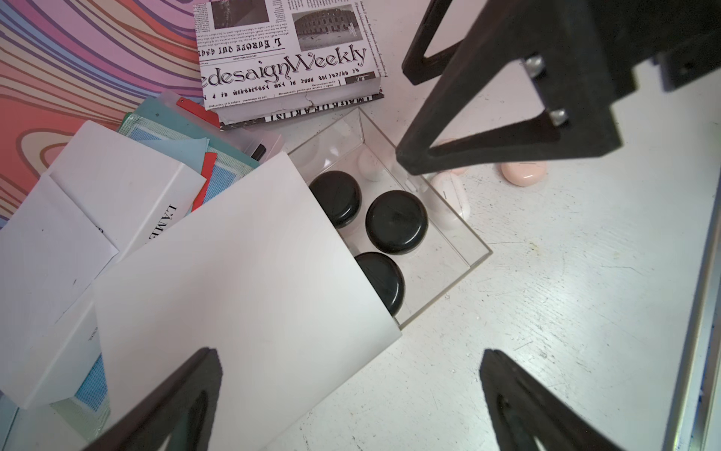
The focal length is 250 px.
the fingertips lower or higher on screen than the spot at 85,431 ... higher
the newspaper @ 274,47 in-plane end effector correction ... 12cm left, 13cm up
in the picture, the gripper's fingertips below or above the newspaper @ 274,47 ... below
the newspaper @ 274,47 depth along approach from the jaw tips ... 37cm
